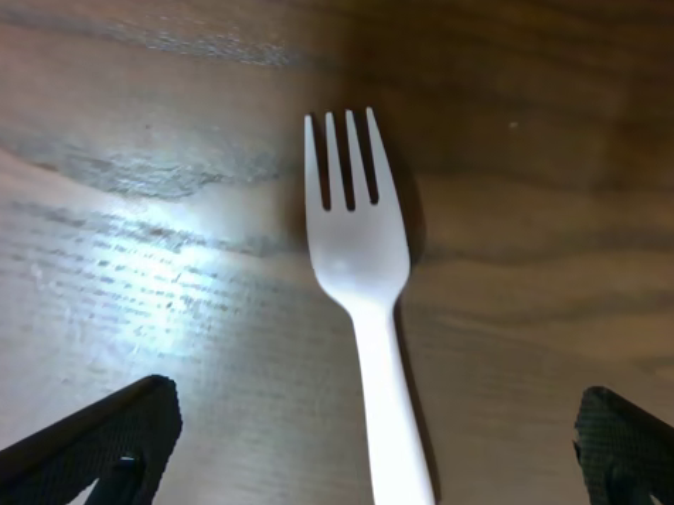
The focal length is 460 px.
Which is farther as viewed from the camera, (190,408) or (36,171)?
(190,408)

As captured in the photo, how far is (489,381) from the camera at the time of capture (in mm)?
150

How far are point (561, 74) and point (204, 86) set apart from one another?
8.9 centimetres

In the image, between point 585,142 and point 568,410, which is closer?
point 585,142

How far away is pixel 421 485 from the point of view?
0.170m

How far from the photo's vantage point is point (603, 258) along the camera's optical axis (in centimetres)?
12.9

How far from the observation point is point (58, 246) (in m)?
0.137

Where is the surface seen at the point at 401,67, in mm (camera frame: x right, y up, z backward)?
(16, 46, -112)

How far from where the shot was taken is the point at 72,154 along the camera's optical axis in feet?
0.412

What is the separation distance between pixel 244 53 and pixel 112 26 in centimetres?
3.1

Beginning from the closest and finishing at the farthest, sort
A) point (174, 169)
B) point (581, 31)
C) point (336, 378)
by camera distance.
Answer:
point (581, 31), point (174, 169), point (336, 378)

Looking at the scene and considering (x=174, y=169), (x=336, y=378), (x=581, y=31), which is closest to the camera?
(x=581, y=31)

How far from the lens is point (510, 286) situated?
13.5 centimetres

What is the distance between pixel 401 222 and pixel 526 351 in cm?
6.4

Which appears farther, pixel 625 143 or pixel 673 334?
pixel 673 334

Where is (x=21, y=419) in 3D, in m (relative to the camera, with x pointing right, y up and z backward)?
(-0.108, -0.057, -0.166)

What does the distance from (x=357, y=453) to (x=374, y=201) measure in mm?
97

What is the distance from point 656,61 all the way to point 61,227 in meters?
0.164

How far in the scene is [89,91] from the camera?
0.119m

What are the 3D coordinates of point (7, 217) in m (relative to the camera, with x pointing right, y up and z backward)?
(-0.091, 0.010, -0.134)

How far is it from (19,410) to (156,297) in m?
0.070

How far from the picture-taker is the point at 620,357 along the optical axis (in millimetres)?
143

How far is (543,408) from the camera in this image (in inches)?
6.05
